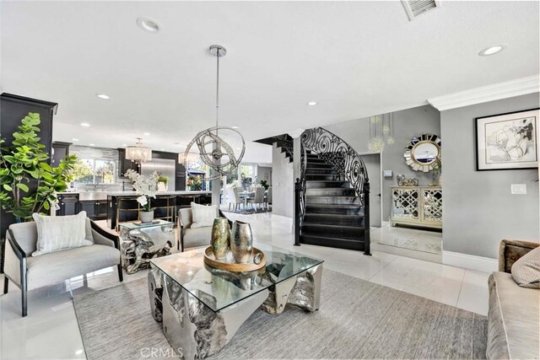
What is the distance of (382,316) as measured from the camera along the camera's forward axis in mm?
2172

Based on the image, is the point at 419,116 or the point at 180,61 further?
the point at 419,116

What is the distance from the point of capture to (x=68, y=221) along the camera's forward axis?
107 inches

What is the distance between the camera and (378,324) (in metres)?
2.06

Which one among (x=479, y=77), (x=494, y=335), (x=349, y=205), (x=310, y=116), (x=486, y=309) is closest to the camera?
(x=494, y=335)

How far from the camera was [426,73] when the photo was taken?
271 cm

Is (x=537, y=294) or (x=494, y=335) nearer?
(x=494, y=335)

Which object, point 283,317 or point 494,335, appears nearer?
point 494,335

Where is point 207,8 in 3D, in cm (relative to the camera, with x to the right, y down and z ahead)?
(-46, -126, 172)

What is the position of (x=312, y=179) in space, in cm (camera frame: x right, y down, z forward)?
(120, -2, 662)

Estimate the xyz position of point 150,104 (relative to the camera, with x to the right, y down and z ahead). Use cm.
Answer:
(-193, -123, 378)

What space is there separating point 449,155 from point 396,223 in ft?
10.3

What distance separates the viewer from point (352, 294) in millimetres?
2605

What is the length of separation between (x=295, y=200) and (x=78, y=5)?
13.6 ft

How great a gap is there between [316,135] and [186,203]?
4.34 m

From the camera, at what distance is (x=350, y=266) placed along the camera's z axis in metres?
3.52

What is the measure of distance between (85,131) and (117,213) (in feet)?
7.02

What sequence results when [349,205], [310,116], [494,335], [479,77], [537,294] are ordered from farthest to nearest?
[349,205] > [310,116] > [479,77] > [537,294] > [494,335]

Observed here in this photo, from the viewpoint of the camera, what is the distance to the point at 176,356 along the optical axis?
1680 mm

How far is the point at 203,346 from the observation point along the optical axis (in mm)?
1590

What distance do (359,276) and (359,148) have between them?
4736 mm

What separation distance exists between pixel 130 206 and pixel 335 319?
5.43m

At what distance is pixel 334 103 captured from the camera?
3.73 metres
